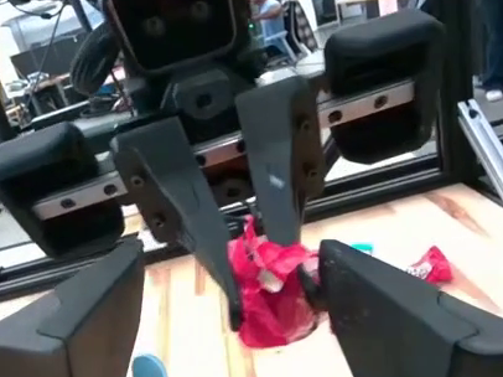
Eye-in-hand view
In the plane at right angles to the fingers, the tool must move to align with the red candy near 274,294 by 11 mm to the right and 8 mm down.
